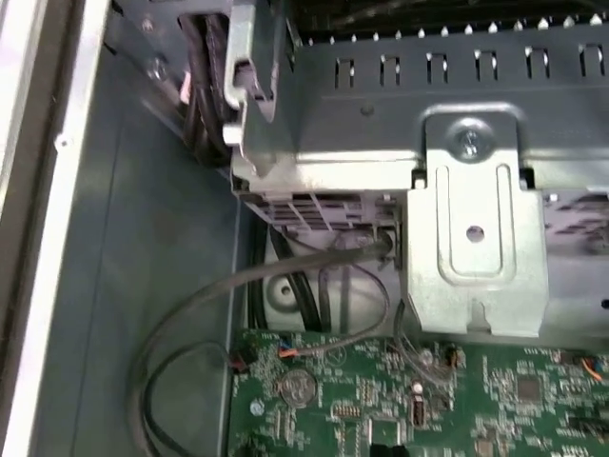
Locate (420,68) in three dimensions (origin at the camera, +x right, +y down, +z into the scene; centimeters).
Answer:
(4.5, -6.4, 14.5)

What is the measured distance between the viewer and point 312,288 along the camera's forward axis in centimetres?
22.4

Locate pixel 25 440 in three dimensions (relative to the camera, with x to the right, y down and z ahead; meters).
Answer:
(-0.059, 0.043, 0.078)

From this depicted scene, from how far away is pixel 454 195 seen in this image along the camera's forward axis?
13.1 cm

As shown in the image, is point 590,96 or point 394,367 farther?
point 394,367

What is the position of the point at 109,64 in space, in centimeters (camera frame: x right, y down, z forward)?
(-5.9, -5.1, 11.3)

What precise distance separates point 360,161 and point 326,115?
0.023 m

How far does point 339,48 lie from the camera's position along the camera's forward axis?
0.489ft

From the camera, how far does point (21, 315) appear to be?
0.083 m

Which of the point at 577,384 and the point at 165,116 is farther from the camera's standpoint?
the point at 577,384

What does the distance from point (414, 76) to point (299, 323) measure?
144 millimetres

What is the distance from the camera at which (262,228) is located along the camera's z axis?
236mm

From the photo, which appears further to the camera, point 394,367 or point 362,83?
point 394,367

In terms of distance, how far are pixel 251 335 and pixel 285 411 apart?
4.7 cm

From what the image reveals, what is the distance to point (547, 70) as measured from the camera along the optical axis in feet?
0.455

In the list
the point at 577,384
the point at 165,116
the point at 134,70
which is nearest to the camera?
the point at 134,70

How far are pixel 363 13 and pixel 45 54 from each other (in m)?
0.105

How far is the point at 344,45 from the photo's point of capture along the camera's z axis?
5.86 inches

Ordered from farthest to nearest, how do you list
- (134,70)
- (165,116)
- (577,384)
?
(577,384) > (165,116) > (134,70)

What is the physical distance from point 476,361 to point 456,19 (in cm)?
16.9

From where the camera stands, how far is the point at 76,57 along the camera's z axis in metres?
0.092

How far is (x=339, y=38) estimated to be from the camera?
0.149m

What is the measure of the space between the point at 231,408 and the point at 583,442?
18.9 centimetres
